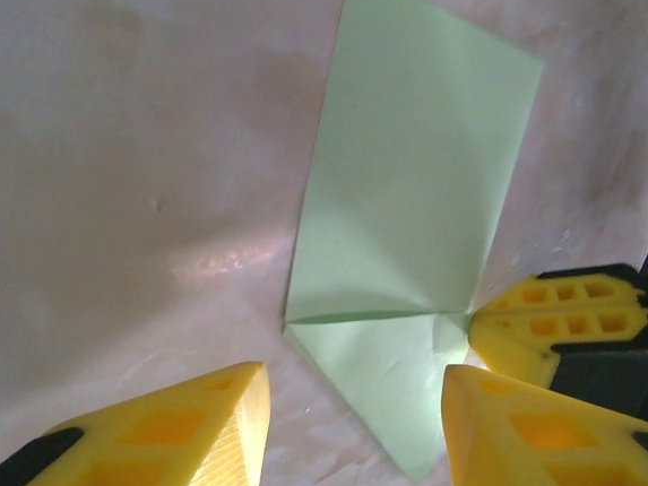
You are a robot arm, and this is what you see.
Along the tool axis, the green paper located at (429, 100) sits beyond the tool tip by 7.3 centimetres.
Lining my fingers up with the green paper located at (429, 100) takes a sideways move of 2.3 centimetres to the right.
